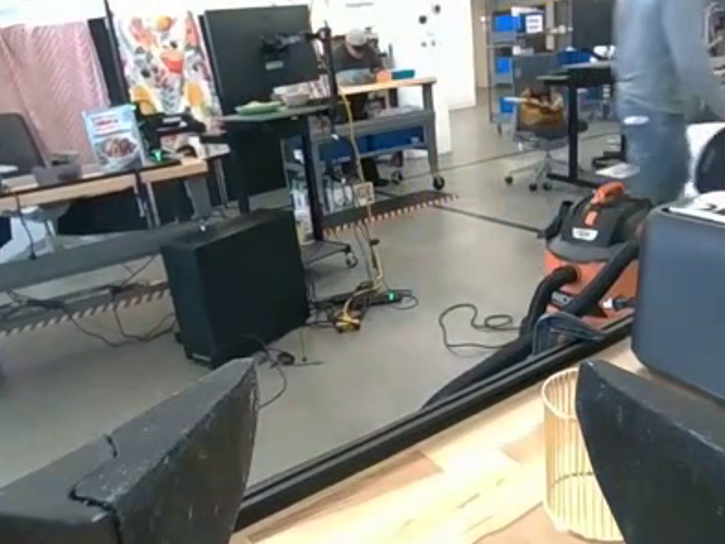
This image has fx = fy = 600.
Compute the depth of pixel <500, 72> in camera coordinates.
5499 mm from the camera.
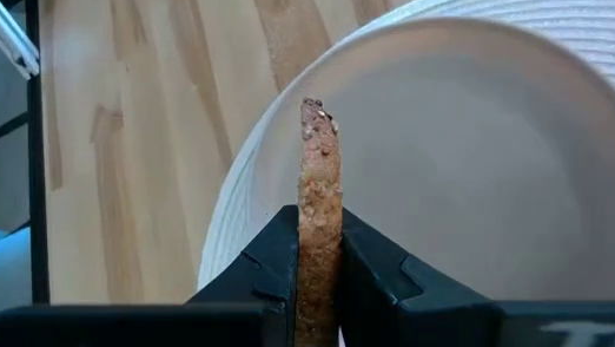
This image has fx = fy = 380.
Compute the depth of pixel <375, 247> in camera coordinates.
80 mm from the camera.
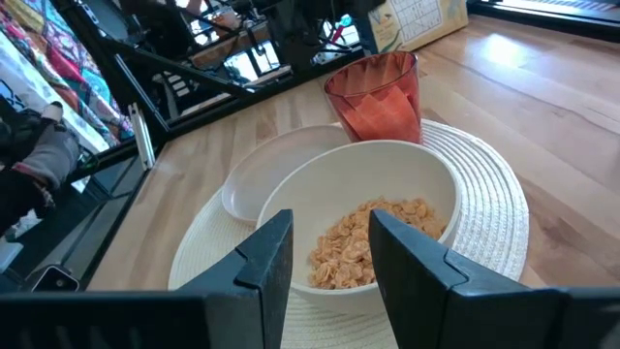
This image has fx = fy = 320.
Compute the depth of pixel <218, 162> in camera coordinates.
541 mm from the camera.
